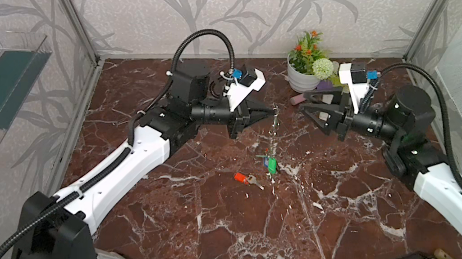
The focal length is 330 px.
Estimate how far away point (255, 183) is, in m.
0.921
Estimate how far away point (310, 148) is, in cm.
99.8
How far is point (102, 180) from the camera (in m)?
0.469
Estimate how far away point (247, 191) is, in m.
0.910
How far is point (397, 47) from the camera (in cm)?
127.1
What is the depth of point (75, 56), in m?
1.170
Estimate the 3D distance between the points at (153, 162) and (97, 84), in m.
0.721
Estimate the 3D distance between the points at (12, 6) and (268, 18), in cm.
75.6
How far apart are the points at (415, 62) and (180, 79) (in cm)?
103.8
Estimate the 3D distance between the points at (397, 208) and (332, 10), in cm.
65.1
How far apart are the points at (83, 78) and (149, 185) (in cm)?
54.4
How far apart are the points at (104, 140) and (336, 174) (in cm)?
69.8
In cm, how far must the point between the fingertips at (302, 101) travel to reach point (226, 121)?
16.2
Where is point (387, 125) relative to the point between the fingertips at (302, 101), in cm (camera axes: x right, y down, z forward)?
14.8, 4.3, -6.3
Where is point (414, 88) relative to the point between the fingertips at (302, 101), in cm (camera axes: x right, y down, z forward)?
17.8, -2.8, -10.3
